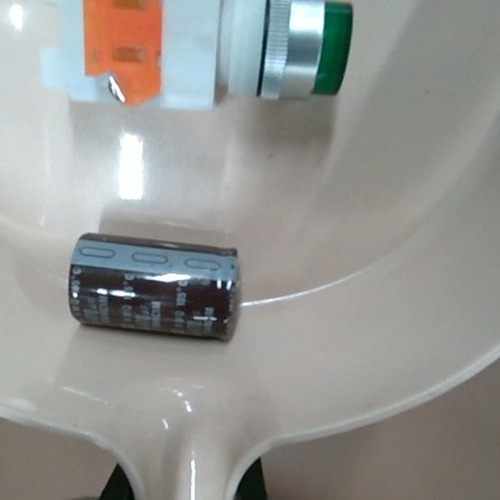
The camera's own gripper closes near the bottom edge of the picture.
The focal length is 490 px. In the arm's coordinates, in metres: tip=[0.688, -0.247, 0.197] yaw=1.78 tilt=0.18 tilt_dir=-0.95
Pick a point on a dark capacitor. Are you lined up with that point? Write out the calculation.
Dark capacitor: pixel (155, 285)
Where the gripper would land: (189, 497)
Gap right in the image ≈ -0.011 m
Gap up in the image ≈ 0.070 m
Image right, in the arm's axes = (cos(yaw), sin(yaw)) = (cos(1.78), sin(1.78)) = (-0.208, 0.978)
Image up, in the arm's axes = (-sin(yaw), cos(yaw)) = (-0.978, -0.208)
Move = gap right * image right + gap up * image up = -0.011 * (-0.208, 0.978) + 0.070 * (-0.978, -0.208) = (-0.066, -0.025) m
New position = tip + move = (0.688, -0.247) + (-0.066, -0.025) = (0.622, -0.272) m
Distance to move = sqrt((-0.066)^2 + (-0.025)^2) = 0.071 m
Lined up (within 0.02 m)? 0.071 >= 0.02, so no
